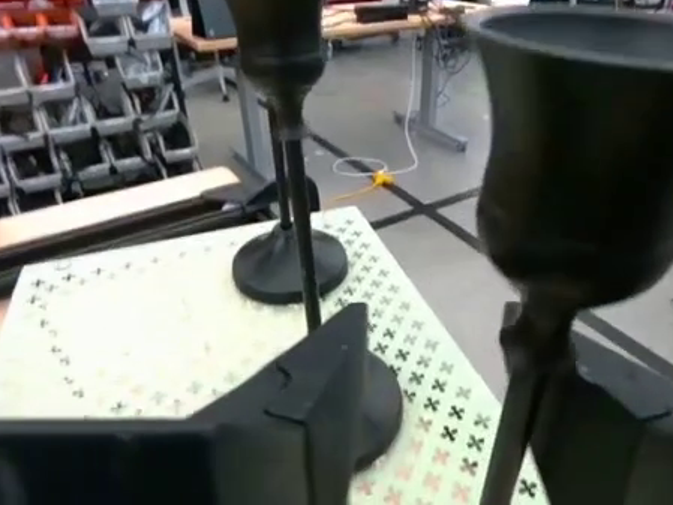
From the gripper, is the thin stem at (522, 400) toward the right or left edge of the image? Right
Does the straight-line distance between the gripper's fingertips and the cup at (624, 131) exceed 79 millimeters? No
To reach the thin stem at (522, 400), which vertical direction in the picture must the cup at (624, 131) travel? Down
